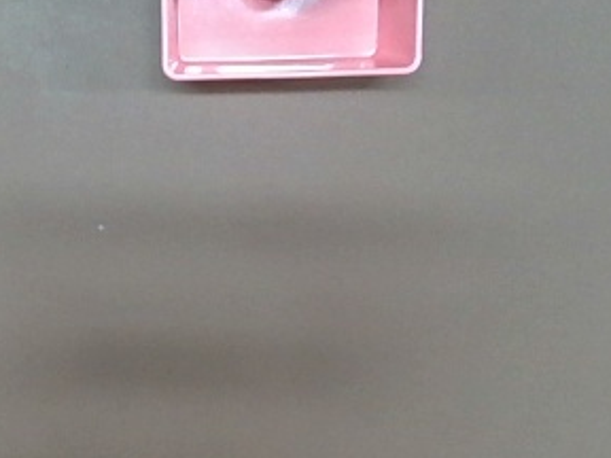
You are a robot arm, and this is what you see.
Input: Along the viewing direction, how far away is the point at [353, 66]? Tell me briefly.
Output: It's 20.8 inches away.
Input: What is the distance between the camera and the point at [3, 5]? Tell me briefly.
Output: Maybe 19.9 inches.
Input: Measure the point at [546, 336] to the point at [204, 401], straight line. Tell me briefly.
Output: About 9.6 inches, straight-line.
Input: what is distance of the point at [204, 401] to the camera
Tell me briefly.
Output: Looks like 22.6 inches.
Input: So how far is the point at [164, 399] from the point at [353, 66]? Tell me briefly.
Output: Estimated: 10.2 inches.
